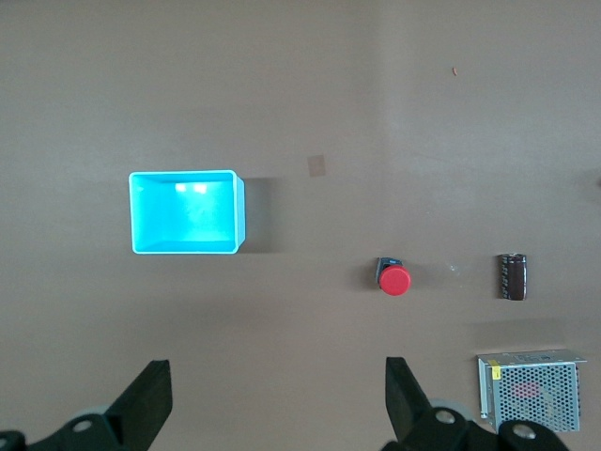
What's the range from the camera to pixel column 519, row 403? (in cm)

roughly 49.4 cm

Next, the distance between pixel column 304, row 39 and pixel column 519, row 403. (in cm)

roughly 58.7 cm

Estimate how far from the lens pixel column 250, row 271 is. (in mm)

roughly 546 mm

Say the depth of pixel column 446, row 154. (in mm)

roughly 512 mm

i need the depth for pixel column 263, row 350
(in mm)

roughly 554 mm

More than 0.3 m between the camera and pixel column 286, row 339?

yes

